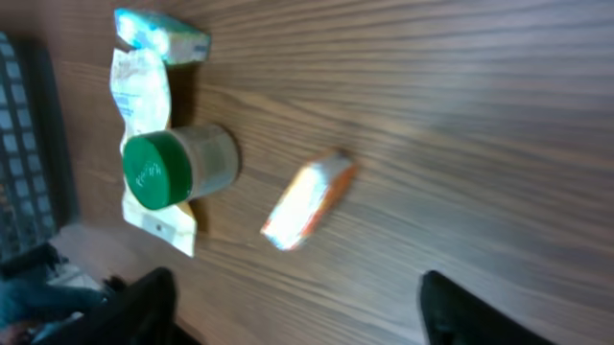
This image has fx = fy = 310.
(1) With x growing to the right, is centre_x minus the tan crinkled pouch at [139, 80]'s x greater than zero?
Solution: yes
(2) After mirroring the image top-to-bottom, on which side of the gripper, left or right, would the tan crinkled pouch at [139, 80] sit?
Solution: left
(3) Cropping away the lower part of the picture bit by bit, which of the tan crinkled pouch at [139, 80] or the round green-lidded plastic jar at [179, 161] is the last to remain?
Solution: the tan crinkled pouch
